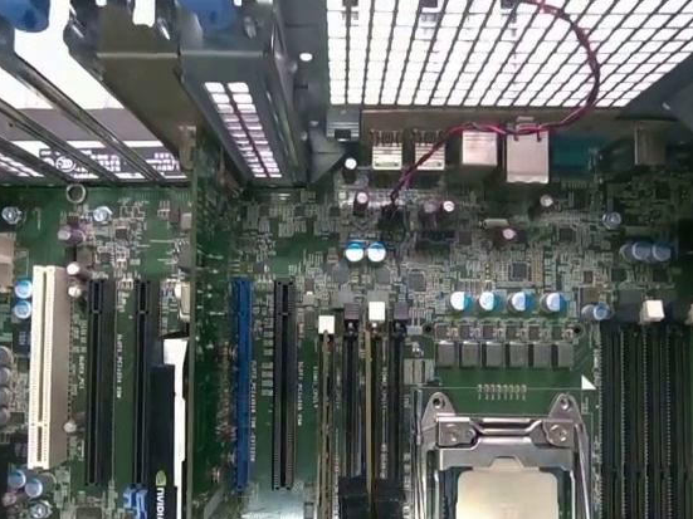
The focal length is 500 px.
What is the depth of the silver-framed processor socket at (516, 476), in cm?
22.1
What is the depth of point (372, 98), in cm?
18.2
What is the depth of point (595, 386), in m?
0.22
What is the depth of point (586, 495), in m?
0.21
